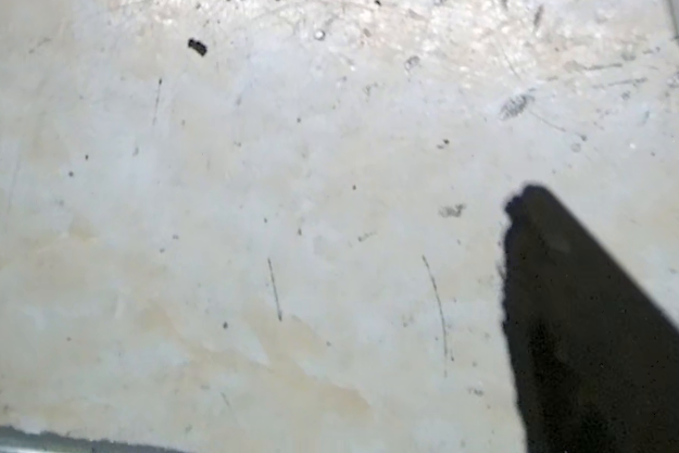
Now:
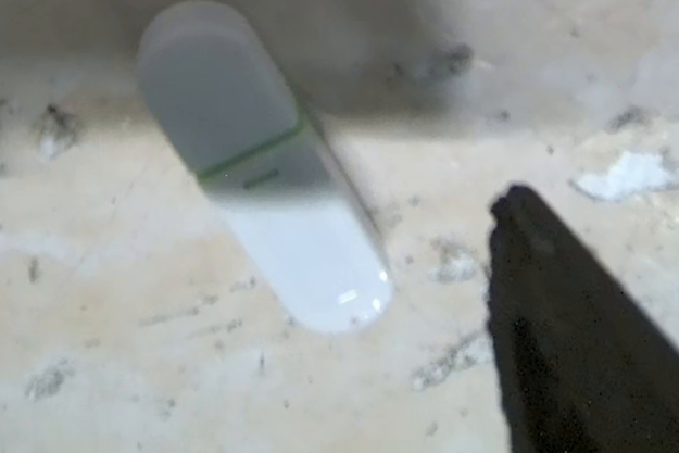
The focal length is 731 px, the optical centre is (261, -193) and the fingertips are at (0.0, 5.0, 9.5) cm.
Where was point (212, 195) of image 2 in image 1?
out of view
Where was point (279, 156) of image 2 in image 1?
out of view
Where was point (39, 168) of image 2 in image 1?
out of view
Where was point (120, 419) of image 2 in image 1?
[548, 145]
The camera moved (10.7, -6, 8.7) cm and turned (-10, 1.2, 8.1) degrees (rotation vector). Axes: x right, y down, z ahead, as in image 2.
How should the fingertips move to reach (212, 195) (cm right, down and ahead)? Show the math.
Same point in image 1: out of view, so can't triangulate
Estimated depth ≈ 9.8 cm
Right of the camera ≈ -0.7 cm
Down from the camera ≈ 4.9 cm
From the fingertips = (right, down, depth) - fingertips = (-0.7, 4.9, 9.8) - (0.0, 5.0, 9.5) = (-0.7, -0.1, 0.3) cm
If I closed now, would that point be between the fingertips? yes
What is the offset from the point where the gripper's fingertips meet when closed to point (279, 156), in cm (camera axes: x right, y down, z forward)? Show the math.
Same point in image 1: out of view, so can't triangulate
Estimated depth ≈ 9.8 cm
Right of the camera ≈ 0.2 cm
Down from the camera ≈ 4.4 cm
From the fingertips = (right, down, depth) - fingertips = (0.2, 4.4, 9.8) - (0.0, 5.0, 9.5) = (0.2, -0.6, 0.3) cm
If I closed now, would that point be between the fingertips? maybe
